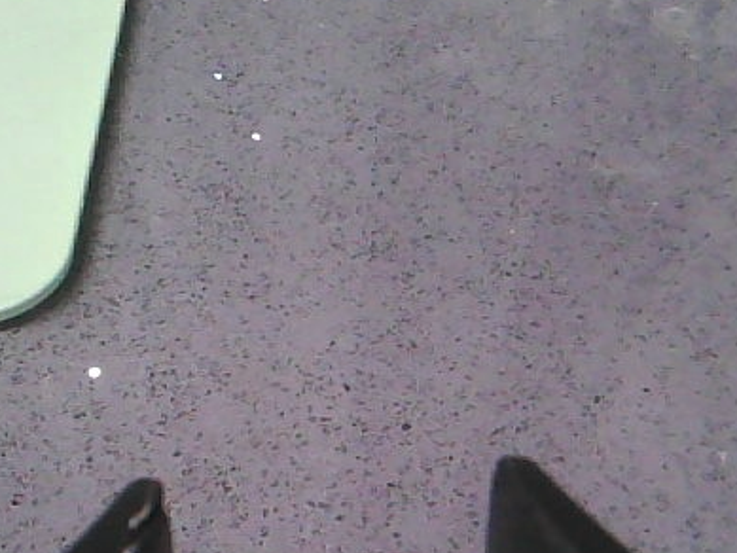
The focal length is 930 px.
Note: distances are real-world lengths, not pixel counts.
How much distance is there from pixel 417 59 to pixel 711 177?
0.498 feet

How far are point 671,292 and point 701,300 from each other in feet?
0.040

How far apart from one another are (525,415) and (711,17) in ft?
0.936

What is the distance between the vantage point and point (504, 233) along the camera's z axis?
0.404m

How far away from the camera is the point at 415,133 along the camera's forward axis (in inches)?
17.40

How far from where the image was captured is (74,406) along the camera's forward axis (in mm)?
334

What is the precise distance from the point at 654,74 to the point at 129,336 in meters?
0.296

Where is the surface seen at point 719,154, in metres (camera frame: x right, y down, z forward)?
(0.163, -0.057, 0.448)

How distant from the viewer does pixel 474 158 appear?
43.4 cm

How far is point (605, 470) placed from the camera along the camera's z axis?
33.4 centimetres

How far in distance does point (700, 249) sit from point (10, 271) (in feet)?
0.941

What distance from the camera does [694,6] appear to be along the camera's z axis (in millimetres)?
523

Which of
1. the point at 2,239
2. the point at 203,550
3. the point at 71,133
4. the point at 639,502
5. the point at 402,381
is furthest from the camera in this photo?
the point at 71,133

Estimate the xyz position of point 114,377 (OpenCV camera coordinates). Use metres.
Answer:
(-0.094, 0.038, 0.343)

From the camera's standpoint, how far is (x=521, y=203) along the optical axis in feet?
1.368

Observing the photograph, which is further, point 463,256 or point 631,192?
point 631,192

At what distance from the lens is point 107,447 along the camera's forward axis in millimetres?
324

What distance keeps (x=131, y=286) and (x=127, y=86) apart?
12.6cm

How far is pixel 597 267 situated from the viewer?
39.6cm

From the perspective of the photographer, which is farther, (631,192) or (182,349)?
(631,192)

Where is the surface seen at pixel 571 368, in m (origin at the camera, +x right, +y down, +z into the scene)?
(0.077, 0.035, 0.362)

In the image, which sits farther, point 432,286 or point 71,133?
point 71,133

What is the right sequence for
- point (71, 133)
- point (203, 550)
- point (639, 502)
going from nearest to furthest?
point (203, 550), point (639, 502), point (71, 133)
